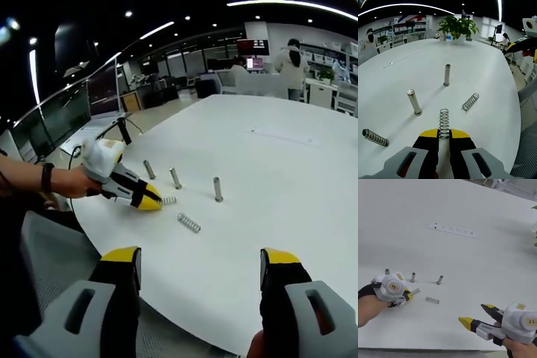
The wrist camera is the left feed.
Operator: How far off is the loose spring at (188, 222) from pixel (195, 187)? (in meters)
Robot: around 0.099 m
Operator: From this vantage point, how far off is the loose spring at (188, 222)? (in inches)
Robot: around 11.6 in
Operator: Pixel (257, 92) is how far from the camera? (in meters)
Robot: around 1.031 m
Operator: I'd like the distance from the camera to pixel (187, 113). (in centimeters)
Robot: around 83.9 cm
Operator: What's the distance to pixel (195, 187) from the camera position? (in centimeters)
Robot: around 36.8 cm
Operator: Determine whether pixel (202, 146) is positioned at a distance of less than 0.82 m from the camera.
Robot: yes
